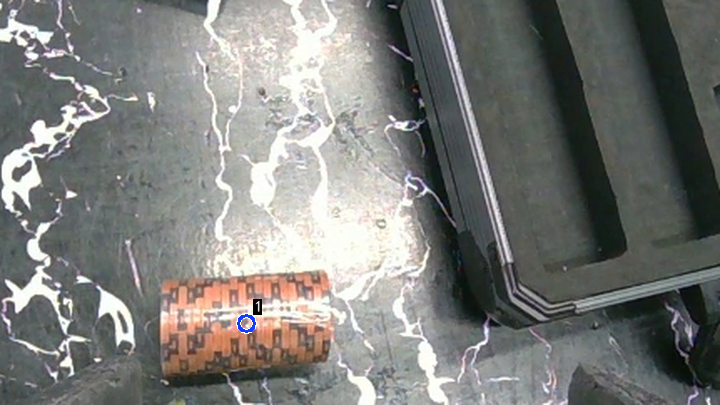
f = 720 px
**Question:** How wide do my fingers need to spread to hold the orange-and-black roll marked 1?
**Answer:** Approximately 3.9 cm.

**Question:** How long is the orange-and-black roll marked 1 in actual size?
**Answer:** Approximately 6.8 cm.

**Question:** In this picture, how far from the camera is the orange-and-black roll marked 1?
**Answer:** Approximately 28.6 cm.

